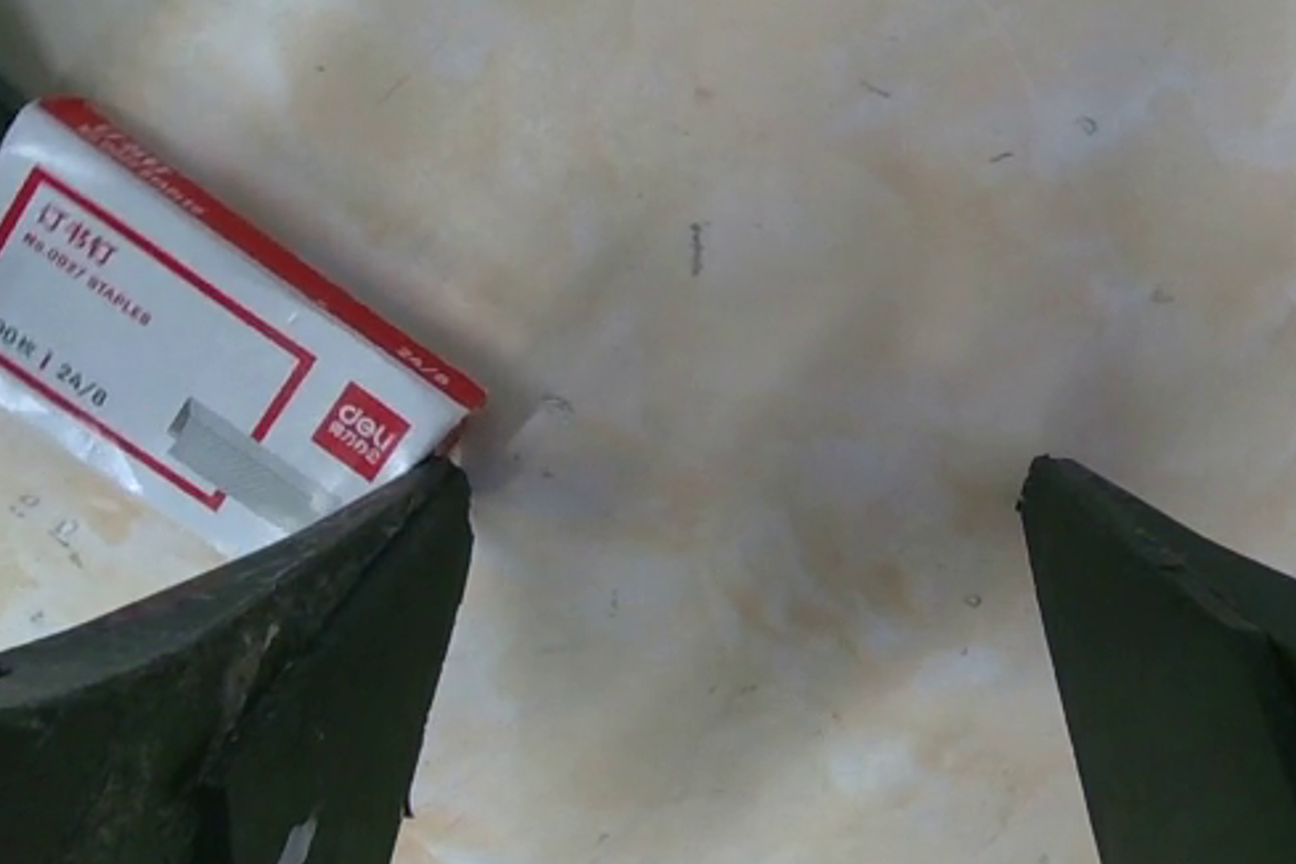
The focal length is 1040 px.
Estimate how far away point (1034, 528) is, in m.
0.145
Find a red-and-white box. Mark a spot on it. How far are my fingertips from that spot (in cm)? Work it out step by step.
Where the fingertips would meet: at (752, 476), depth: about 14.9 cm
Red-and-white box: at (109, 300), depth: about 13.7 cm
Forward = object depth - fingertip depth = 13.7 - 14.9 = -1.2 cm
Right of the fingertips: about -8.6 cm
Down from the fingertips: about -2.5 cm
Total distance = sqrt(forward^2 + right^2 + down^2) = sqrt((-1.2)^2 + (-8.6)^2 + (-2.5)^2) = 9.0 cm
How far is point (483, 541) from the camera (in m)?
0.155
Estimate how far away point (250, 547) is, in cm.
14.6
